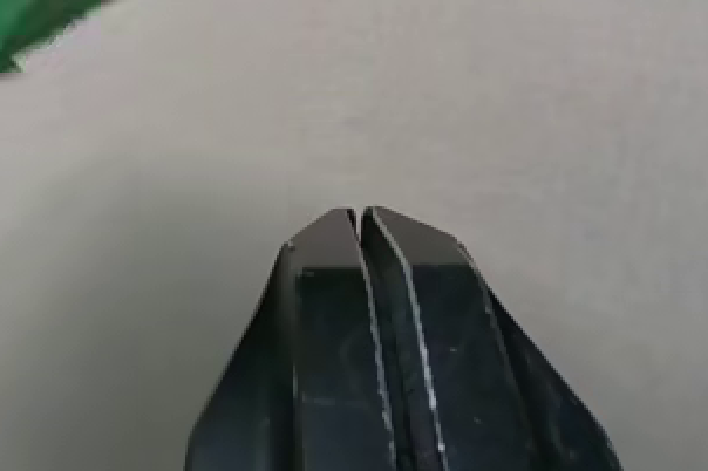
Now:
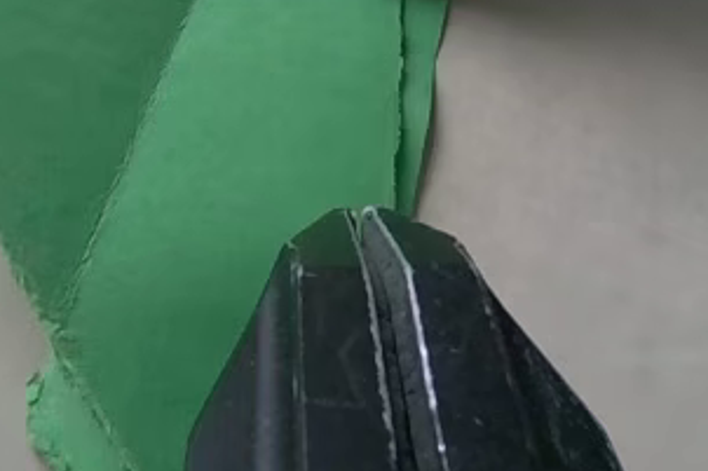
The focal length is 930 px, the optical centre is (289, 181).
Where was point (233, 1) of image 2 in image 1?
hidden
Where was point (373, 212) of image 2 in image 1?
on the gripper
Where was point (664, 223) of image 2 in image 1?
out of view
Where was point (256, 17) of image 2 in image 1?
hidden
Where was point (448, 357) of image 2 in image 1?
on the gripper
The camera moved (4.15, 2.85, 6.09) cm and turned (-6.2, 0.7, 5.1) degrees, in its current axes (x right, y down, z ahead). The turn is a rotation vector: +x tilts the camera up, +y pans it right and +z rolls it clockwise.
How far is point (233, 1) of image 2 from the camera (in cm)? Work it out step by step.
Same point in image 1: hidden, so can't triangulate
Depth by eye ≈ 13.9 cm
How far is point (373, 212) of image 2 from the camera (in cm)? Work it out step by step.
Same point in image 1: it moves with the camera, so can't triangulate
Depth by eye ≈ 8.8 cm
